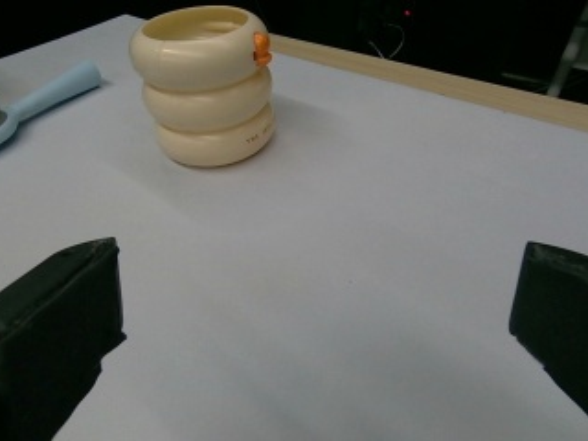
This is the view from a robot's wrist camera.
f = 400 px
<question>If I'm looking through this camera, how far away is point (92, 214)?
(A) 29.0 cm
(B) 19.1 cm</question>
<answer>(A)</answer>
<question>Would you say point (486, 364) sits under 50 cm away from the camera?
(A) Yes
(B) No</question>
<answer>(A)</answer>
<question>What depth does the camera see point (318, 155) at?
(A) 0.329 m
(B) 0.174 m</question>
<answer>(A)</answer>
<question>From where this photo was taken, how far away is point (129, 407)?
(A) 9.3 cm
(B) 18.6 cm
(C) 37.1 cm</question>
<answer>(B)</answer>
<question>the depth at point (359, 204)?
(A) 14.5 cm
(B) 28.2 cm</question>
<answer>(B)</answer>
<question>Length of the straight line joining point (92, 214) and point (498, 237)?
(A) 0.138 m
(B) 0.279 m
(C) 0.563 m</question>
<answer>(B)</answer>
